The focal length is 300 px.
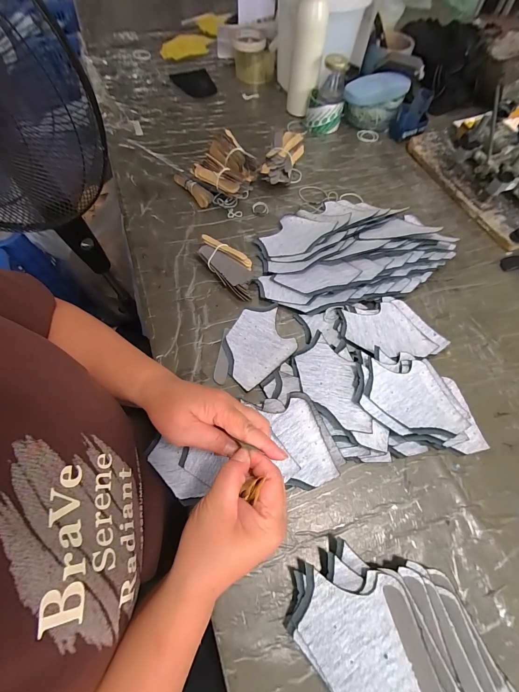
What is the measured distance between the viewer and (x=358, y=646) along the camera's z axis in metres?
0.278

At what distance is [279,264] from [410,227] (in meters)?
0.231

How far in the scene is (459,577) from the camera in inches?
12.86

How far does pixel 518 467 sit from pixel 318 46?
0.808 metres

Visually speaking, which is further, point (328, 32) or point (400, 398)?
point (328, 32)

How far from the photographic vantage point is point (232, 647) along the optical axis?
29.7 centimetres

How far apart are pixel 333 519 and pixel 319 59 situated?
0.838 metres

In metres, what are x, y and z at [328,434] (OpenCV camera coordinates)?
(0.087, 0.112, 0.378)

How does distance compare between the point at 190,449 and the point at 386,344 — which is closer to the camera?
the point at 190,449

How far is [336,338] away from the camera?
0.462 metres

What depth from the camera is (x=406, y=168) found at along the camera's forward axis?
2.160ft

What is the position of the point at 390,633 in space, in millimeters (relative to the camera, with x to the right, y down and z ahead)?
(123, 268, 280)

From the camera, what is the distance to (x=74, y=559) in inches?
8.21

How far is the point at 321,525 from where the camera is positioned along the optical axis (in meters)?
0.348

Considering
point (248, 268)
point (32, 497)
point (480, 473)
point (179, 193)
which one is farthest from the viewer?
point (179, 193)

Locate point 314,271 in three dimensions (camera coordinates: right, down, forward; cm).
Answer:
(9.0, -12.1, 49.1)

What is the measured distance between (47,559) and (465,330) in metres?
0.565

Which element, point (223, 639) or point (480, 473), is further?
point (480, 473)

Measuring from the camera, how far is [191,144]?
0.653 meters

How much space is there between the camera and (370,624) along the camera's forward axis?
11.18 inches

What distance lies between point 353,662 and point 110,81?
1.167 metres

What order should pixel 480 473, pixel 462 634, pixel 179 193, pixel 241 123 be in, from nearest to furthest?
pixel 462 634, pixel 480 473, pixel 179 193, pixel 241 123

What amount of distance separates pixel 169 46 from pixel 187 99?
0.296 metres
